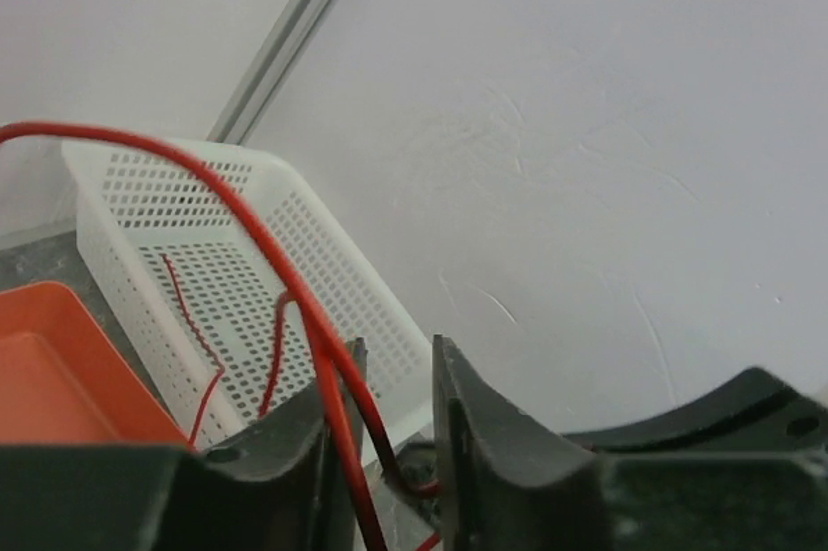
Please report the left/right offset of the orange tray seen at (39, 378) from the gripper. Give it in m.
left 0.262

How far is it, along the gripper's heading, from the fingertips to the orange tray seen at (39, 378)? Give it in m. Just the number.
0.116

